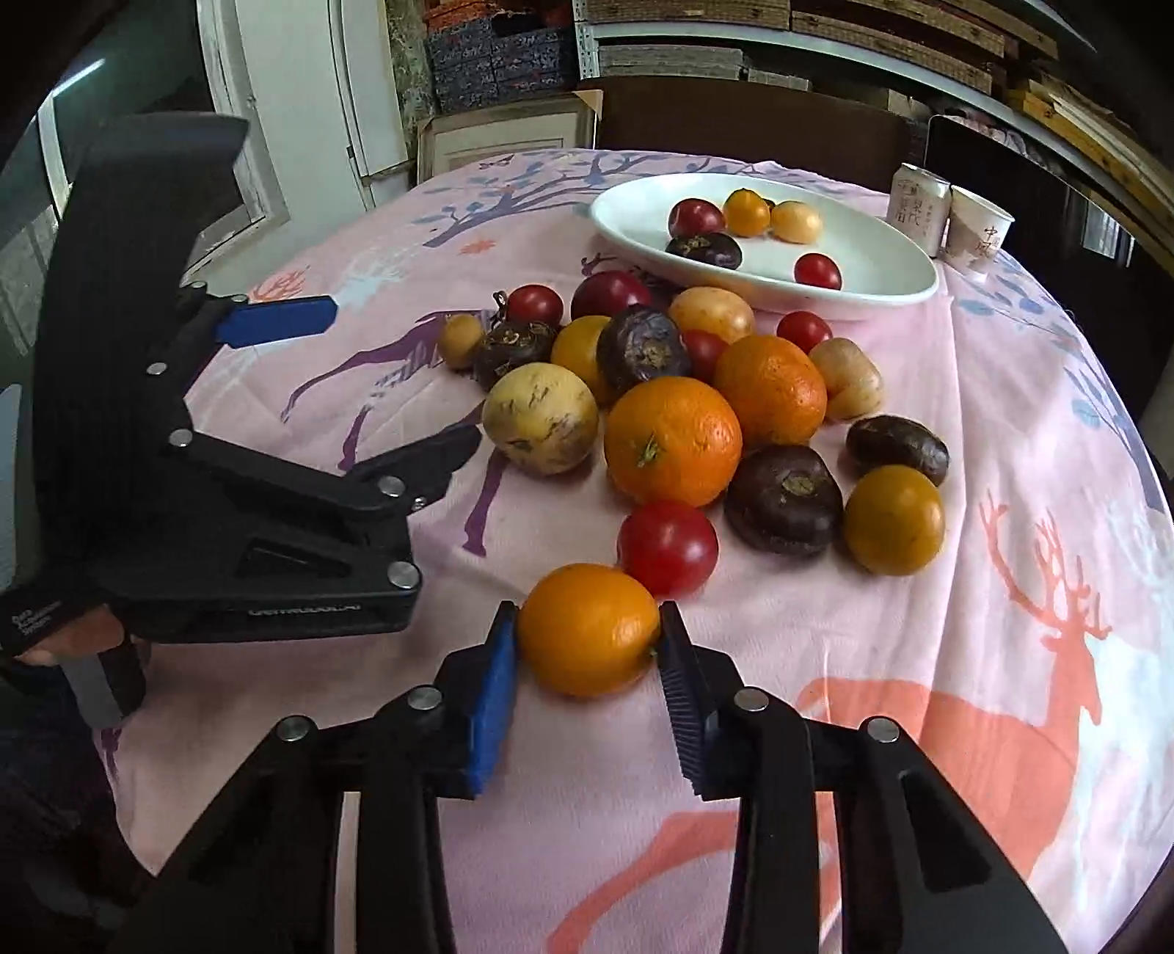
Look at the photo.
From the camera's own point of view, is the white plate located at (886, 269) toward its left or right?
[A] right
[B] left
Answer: [A]
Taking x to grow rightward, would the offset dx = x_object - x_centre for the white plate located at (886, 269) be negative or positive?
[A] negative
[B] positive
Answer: [B]
